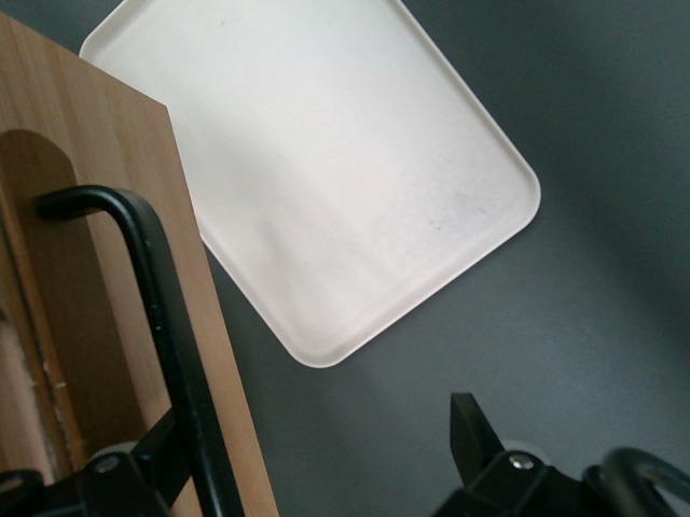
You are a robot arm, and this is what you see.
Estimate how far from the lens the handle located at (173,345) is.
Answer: approx. 0.120 m
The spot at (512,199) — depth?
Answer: approx. 0.365 m
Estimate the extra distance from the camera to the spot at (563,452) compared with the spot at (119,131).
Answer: approx. 0.195 m
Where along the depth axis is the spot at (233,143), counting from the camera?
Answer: approx. 0.389 m
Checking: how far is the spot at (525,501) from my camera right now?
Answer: approx. 0.081 m
